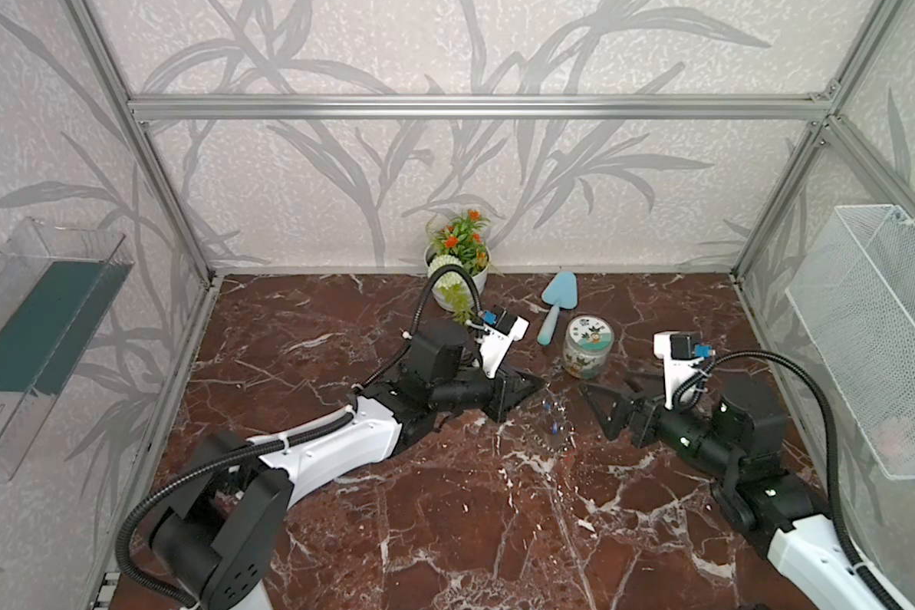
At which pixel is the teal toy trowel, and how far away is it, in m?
(562, 291), 1.194 m
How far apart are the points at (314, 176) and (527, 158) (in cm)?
41.4
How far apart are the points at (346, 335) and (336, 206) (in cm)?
26.7
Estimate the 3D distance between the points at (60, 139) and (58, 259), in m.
0.183
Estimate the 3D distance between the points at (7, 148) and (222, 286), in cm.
52.7
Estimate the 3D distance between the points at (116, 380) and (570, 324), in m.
0.803
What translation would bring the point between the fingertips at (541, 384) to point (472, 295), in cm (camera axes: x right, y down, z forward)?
-10.3, -12.6, -6.7
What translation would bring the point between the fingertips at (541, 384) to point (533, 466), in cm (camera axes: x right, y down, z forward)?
0.7, 15.2, 12.6
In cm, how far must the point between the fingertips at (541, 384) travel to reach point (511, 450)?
20.0
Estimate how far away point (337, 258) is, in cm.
126.4
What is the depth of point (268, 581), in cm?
83.1
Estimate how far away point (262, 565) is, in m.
0.500
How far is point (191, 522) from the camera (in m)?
0.477
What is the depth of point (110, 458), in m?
0.950
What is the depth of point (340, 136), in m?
1.039
